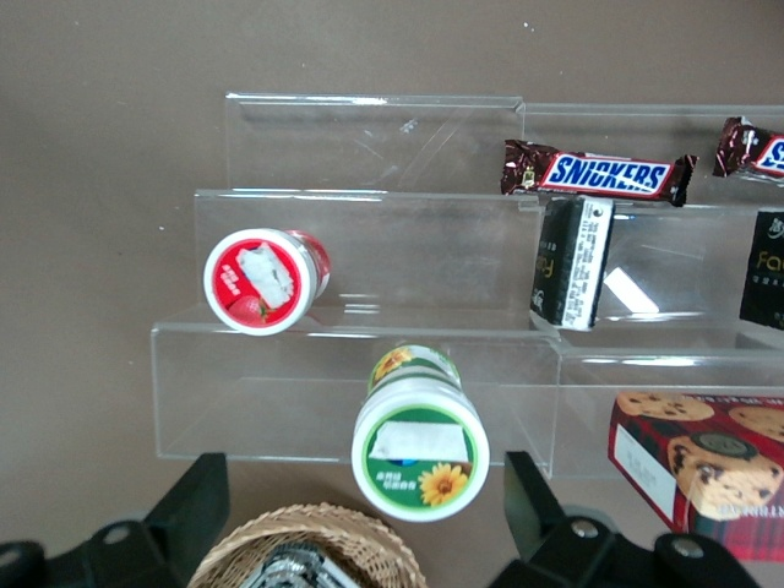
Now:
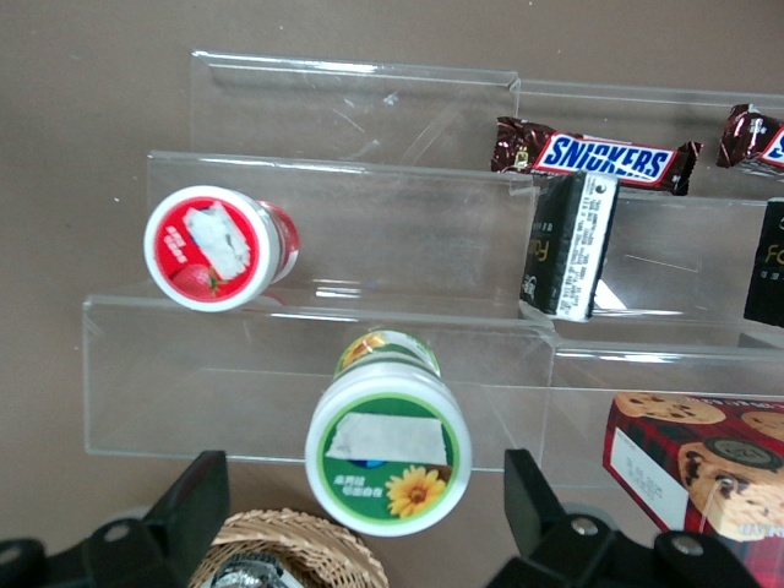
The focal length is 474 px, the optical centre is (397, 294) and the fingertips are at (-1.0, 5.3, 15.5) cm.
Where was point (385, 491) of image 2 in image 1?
[418, 484]
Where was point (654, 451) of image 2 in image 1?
[649, 445]
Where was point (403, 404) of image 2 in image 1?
[430, 413]
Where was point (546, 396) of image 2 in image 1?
[556, 395]
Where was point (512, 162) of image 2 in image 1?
[520, 181]
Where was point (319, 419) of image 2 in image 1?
[362, 427]
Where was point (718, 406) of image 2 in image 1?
[709, 403]
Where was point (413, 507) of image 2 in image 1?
[441, 497]
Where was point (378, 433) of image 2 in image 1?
[411, 437]
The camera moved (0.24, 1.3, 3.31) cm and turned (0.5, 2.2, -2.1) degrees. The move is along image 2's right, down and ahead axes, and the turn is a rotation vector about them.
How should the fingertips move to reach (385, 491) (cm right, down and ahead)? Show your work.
Match in image 1: (418, 484)
Lens distortion: small
Without the rotation = (418, 484) rotated by (-0.5, -2.2, 2.1) degrees = (393, 489)
Disparity in x = 393 - 385 = 8 px, too small to triangulate
Depth ≈ 15.2 cm
Right of the camera = (x - centre x) × depth / focal length = (385 - 397) × 15.2 / 474 = -0.4 cm
Down from the camera = (y - centre y) × depth / focal length = (491 - 294) × 15.2 / 474 = 6.3 cm
From the fingertips = (right, down, depth) - fingertips = (-0.4, 6.3, 15.2) - (-1.0, 5.3, 15.5) = (0.6, 1.0, -0.3) cm
If I closed now, would that point be between the fingertips? maybe
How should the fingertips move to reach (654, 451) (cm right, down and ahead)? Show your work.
Match in image 1: (649, 445)
Lens distortion: small
Without the rotation = (649, 445) rotated by (-0.5, -2.2, 2.1) degrees = (621, 455)
Disparity in x = 621 - 654 = -33 px
Pixels from centre = 621 - 397 = 224 px
Depth = (focal length × move right - pixels from centre × move ahead) / disparity = (474 × 0.24 - 224 × 3.31) / (-33) = (113.76 - 741.44) / (-33) = -627.68 / (-33) = 19.0 cm
Right of the camera = (x - centre x) × depth / focal length = (654 - 397) × 19.0 / 474 = 10.3 cm
Down from the camera = (y - centre y) × depth / focal length = (451 - 294) × 19.0 / 474 = 6.3 cm
From the fingertips = (right, down, depth) - fingertips = (10.3, 6.3, 19.0) - (-1.0, 5.3, 15.5) = (11.3, 1.0, 3.5) cm
If I closed now, would that point be between the fingertips? no
